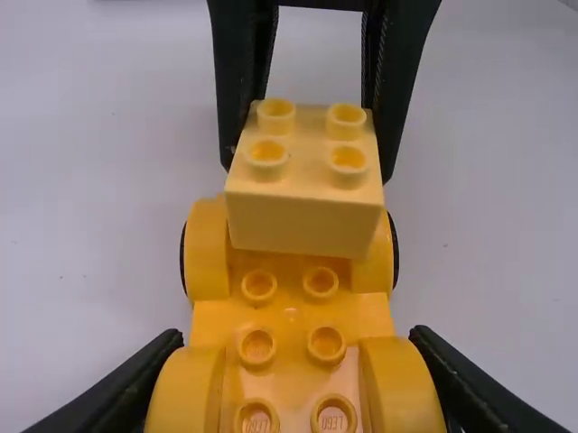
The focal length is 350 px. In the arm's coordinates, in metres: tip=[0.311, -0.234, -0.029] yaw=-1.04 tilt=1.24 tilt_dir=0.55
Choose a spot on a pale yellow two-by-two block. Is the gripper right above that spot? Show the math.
Pale yellow two-by-two block: at (304, 212)
Going straight down, the gripper lands at: (298, 347)
Gap right in the image: about 0.003 m
Gap up in the image: about 0.012 m
Image right, in the arm's axes = (cos(yaw), sin(yaw)) = (cos(-1.04), sin(-1.04)) = (0.506, -0.862)
Image up, in the arm's axes = (-sin(yaw), cos(yaw)) = (0.862, 0.506)
Move = gap right * image right + gap up * image up = 0.003 * (0.506, -0.862) + 0.012 * (0.862, 0.506) = (0.012, 0.003) m
Goal = tip + move = (0.311, -0.234) + (0.012, 0.003) = (0.323, -0.231) m
Distance to move = sqrt(0.012^2 + 0.003^2) = 0.012 m
Lined up (within 0.02 m)? 0.012 < 0.02, so yes
